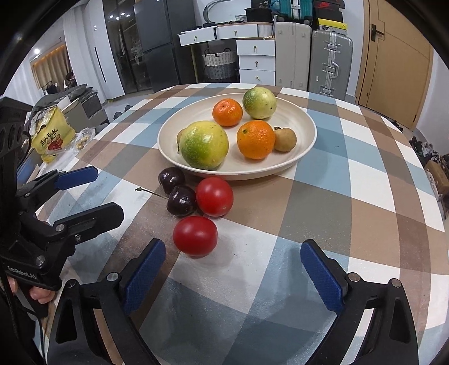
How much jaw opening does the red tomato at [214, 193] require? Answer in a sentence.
Width-wise, the red tomato at [214, 193] comes in at 2.9 cm.
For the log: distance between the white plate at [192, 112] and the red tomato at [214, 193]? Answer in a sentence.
Measured point to point, the white plate at [192, 112] and the red tomato at [214, 193] are 18.3 cm apart.
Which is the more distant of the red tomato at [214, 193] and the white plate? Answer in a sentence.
Out of the red tomato at [214, 193] and the white plate, the one further from the camera is the white plate.
